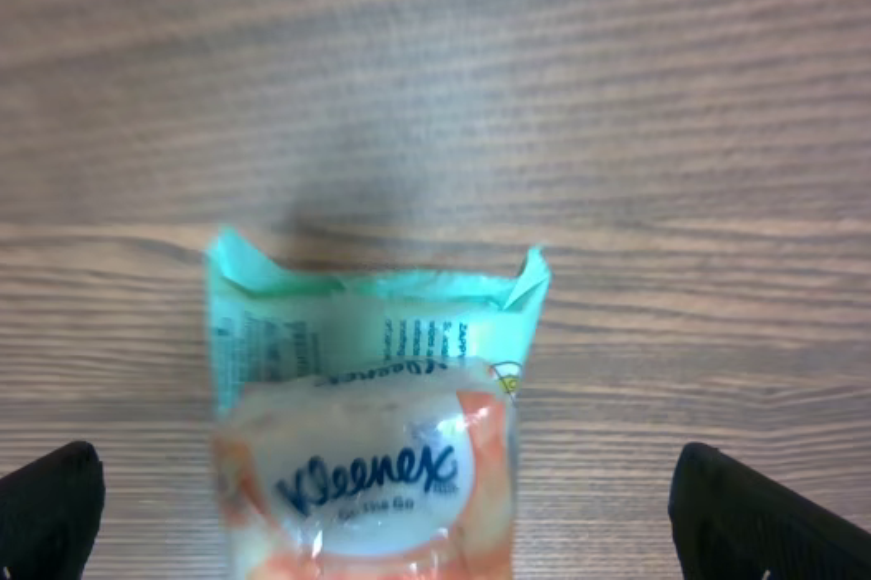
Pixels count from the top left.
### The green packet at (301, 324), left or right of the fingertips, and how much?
Should be 1.5 cm left.

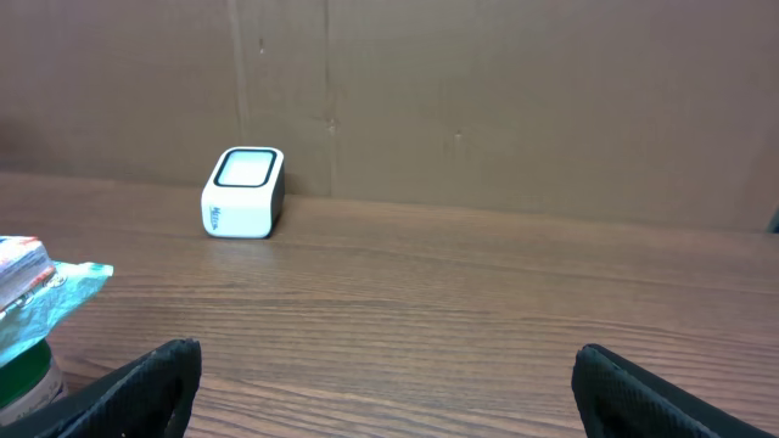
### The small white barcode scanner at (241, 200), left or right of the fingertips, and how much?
Should be 18.3 cm left.

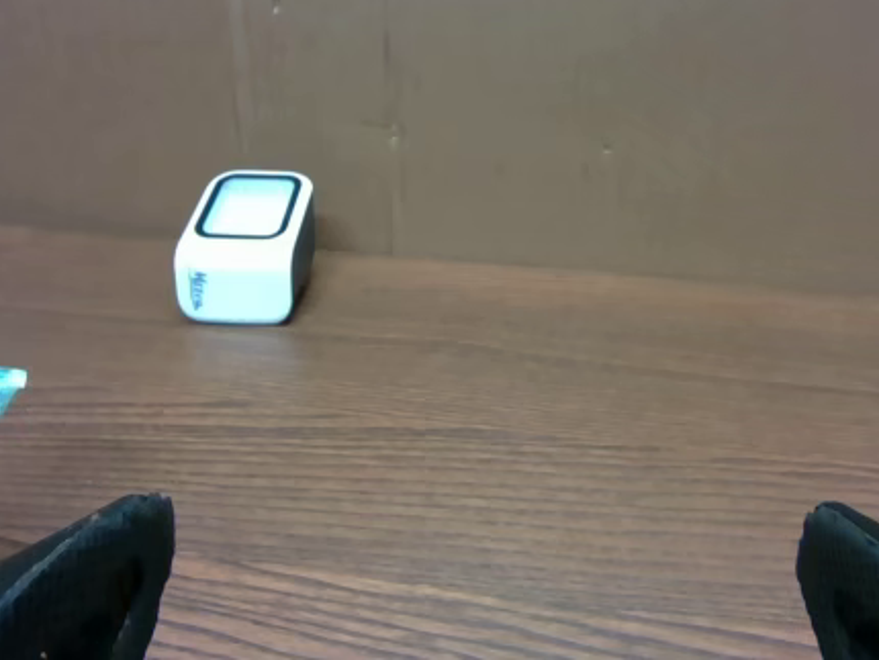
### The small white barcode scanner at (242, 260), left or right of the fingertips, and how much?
Should be 18.3 cm left.

